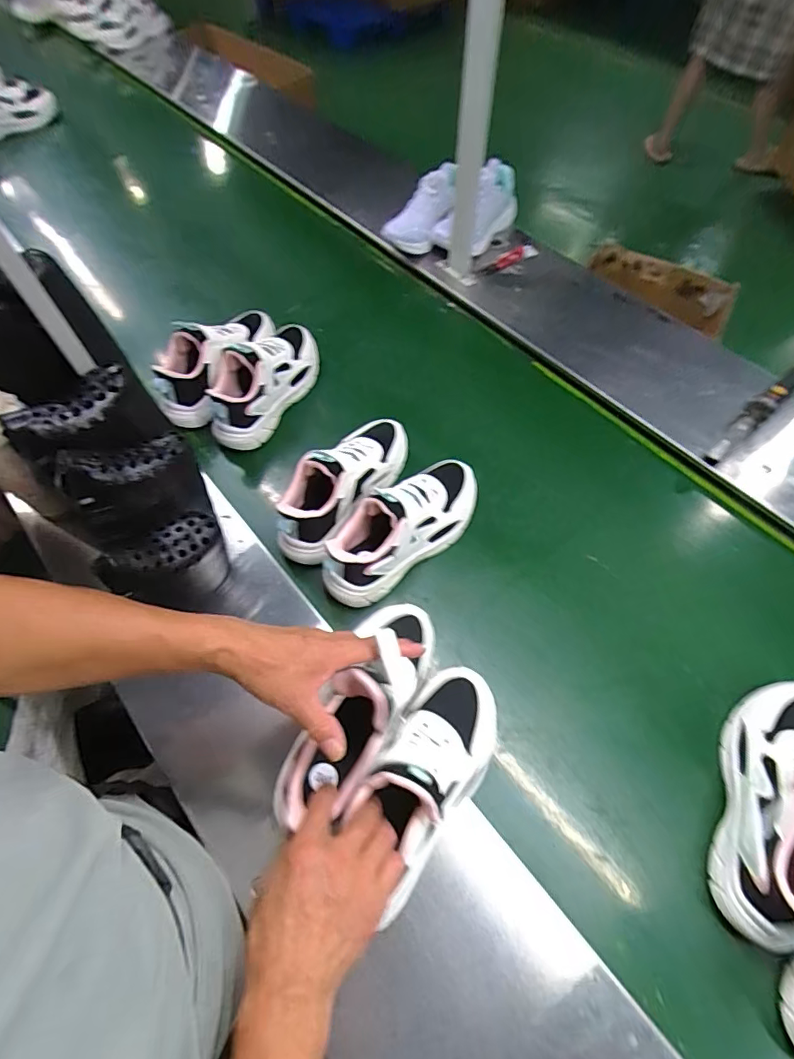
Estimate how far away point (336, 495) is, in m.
0.653
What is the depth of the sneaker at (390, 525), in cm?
65.6
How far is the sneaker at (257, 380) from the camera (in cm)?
79.9
